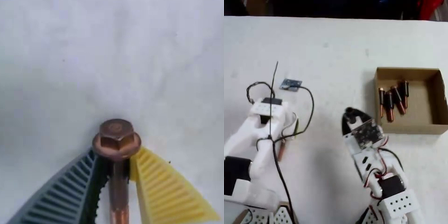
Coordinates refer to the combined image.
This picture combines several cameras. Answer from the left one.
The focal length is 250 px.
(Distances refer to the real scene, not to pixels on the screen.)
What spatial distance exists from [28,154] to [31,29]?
0.065 metres

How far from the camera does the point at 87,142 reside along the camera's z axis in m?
0.133

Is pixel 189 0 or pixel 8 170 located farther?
pixel 8 170

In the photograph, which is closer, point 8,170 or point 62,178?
point 62,178

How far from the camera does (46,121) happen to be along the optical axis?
0.131 m

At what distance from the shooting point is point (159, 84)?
0.118 meters

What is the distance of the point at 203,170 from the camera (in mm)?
133

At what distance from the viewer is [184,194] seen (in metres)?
0.092

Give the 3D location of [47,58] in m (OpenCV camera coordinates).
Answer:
(-0.030, -0.025, 0.119)

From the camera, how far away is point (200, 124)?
0.123 meters

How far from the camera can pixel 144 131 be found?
12.8 centimetres

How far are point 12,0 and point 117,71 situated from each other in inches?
2.10

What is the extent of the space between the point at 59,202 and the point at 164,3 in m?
0.089

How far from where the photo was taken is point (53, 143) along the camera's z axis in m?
0.136

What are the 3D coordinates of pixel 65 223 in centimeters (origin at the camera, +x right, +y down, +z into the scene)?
(-1.5, 3.6, 8.4)

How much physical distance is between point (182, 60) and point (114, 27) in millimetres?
34
